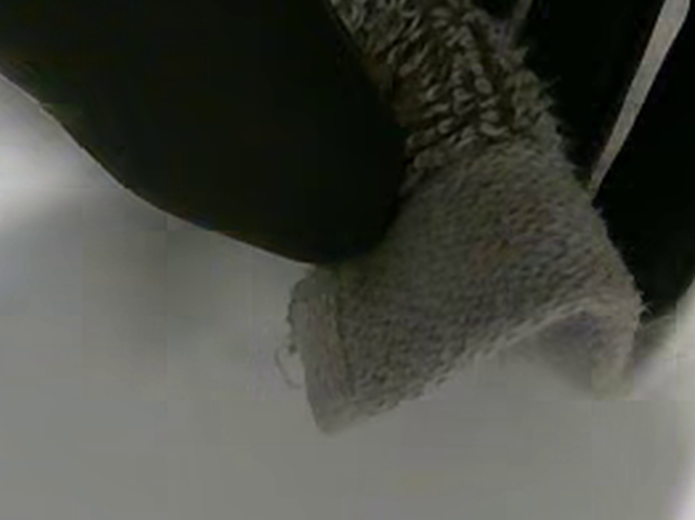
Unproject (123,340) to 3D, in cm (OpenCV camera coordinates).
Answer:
(-2.8, 1.1, 13.9)

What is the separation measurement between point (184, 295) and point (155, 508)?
0.107 ft

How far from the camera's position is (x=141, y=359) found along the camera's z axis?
13.9 centimetres

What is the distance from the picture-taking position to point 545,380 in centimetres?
16.8

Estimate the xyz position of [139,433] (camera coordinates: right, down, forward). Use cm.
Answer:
(-2.5, 2.2, 13.2)

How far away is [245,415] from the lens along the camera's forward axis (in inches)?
5.50

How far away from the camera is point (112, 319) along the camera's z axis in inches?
5.54

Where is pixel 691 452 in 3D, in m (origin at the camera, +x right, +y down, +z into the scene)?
(0.059, 0.033, 0.172)

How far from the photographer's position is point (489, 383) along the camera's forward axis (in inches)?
6.39

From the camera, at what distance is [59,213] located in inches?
5.84

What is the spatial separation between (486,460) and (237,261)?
0.047 meters

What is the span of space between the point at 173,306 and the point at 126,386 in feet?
0.049

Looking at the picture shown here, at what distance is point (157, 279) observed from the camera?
5.82 inches

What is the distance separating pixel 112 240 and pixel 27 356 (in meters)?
0.023

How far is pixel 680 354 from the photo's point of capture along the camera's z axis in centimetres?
18.8

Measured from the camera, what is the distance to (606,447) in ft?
0.540
